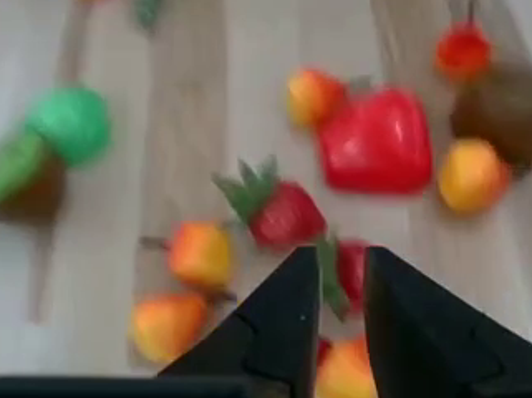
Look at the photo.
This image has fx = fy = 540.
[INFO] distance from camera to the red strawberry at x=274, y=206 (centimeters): 24
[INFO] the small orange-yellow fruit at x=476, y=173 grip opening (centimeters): 3
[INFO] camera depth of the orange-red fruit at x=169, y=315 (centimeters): 22
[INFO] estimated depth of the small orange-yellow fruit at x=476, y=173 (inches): 9
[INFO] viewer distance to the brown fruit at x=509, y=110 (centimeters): 25
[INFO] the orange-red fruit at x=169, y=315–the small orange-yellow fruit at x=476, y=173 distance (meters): 0.14
